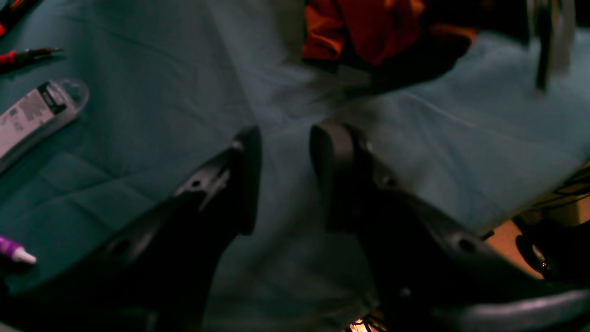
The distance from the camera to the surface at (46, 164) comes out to 22.0 centimeters.
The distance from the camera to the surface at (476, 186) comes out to 23.8 centimeters.
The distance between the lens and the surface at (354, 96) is 26.8 centimeters.
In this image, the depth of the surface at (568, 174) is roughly 25.5 centimeters.
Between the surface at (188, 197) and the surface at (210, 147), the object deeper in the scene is the surface at (210, 147).
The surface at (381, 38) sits 25.7 centimeters from the camera.
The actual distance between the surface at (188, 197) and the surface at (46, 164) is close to 24.1 centimeters.
